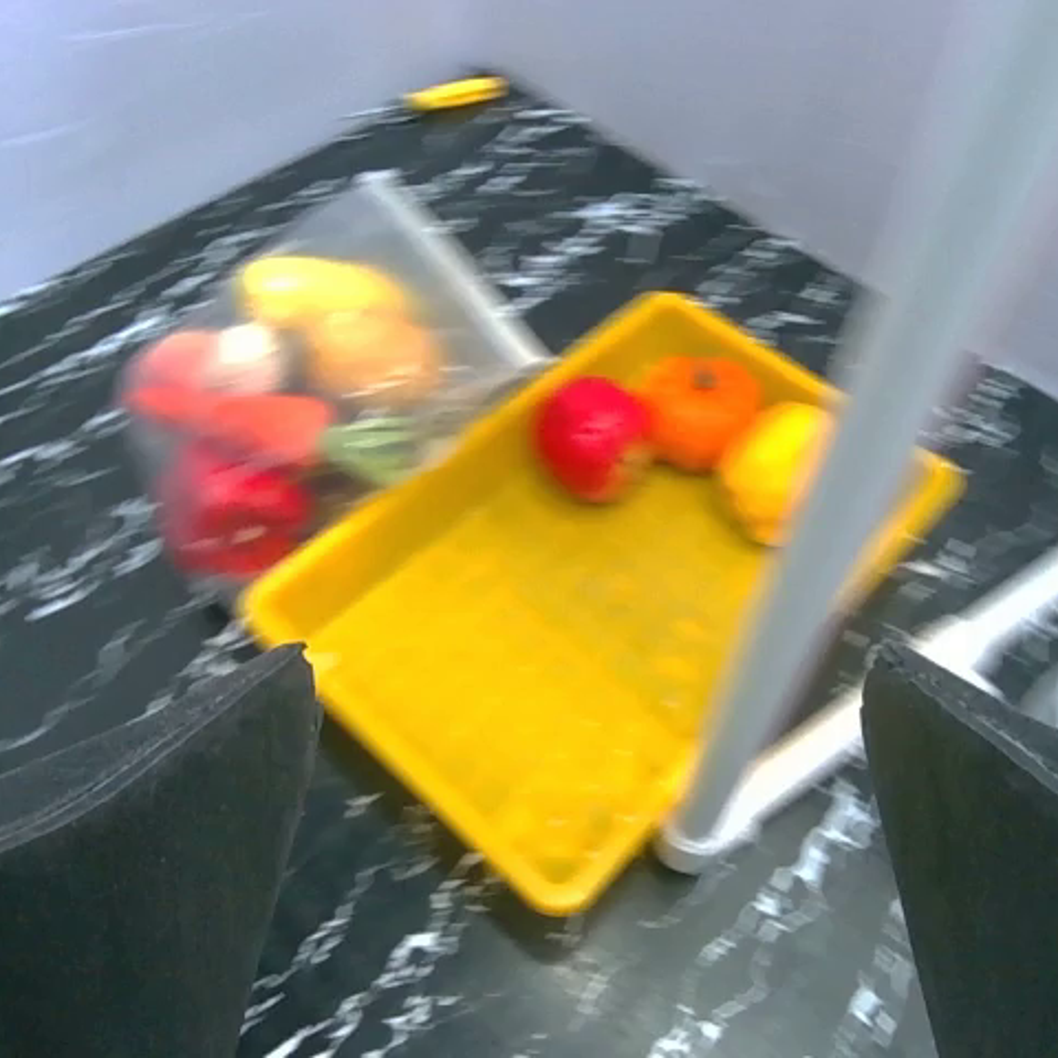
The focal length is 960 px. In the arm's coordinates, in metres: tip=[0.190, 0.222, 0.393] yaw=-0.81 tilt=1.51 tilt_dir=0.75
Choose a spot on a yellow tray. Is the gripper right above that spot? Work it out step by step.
Yellow tray: at (510, 616)
Spot straight below the gripper: (538, 1048)
Error right in the picture ≈ -0.022 m
Error up in the picture ≈ 0.238 m
Picture right, in the arm's axes = (cos(yaw), sin(yaw)) = (cos(-0.81), sin(-0.81)) = (0.689, -0.724)
Picture up, in the arm's axes = (-sin(yaw), cos(yaw)) = (0.724, 0.689)
Move = error right × picture right + error up × picture up = -0.022 × (0.689, -0.724) + 0.238 × (0.724, 0.689) = (0.157, 0.180) m
Target = tip + move = (0.190, 0.222) + (0.157, 0.180) = (0.347, 0.402) m
Length of the move = √(0.157² + 0.180²) = 0.239 m
Lined up (within 0.02 m)? 0.239 ≥ 0.02, so no
